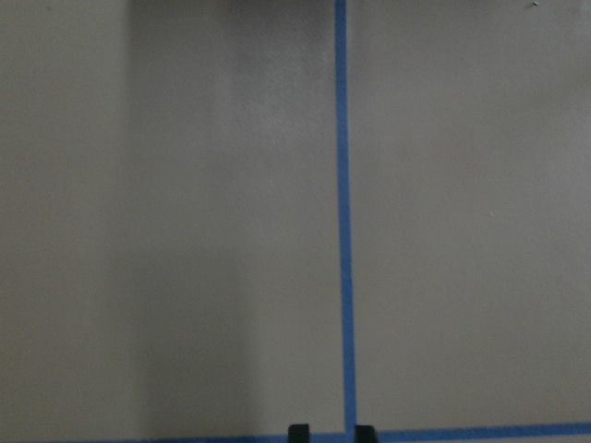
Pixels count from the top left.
Q: What's the camera's distance to the point at column 343, row 209?
A: 0.367 m
Q: Let me know the depth of the point at column 339, row 257.
A: 0.362 m
Q: Roughly how far is the point at column 485, row 28 from the point at column 352, row 287 in the actual scene?
A: 0.266 m
Q: Depth of the point at column 253, row 308 from the viewer?
A: 0.355 m
Q: What's the depth of the point at column 267, row 254 in this frame?
A: 0.361 m
Q: Let me know whether the point at column 352, row 287 is farther from the camera than 0.6 m. (Y/N)
A: N
Q: How much is the distance from the point at column 253, row 308 to the point at column 562, row 56?
A: 0.358 m
